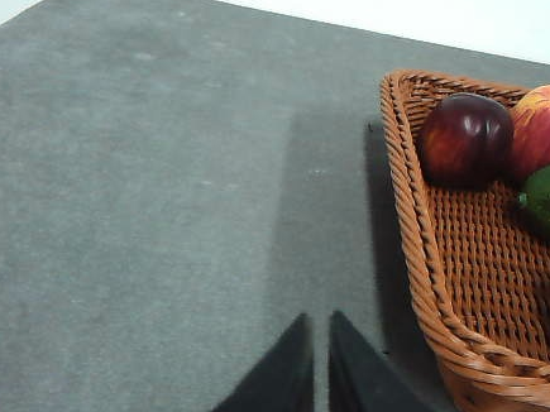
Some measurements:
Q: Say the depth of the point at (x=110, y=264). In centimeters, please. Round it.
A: roughly 30cm
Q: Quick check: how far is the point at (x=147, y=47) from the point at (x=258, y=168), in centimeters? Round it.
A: roughly 22cm
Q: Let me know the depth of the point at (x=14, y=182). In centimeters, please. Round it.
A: roughly 34cm
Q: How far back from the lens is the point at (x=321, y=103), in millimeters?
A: roughly 494mm
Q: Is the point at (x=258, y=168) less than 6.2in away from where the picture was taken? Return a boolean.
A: false
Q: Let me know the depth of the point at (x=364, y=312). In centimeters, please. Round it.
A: roughly 29cm
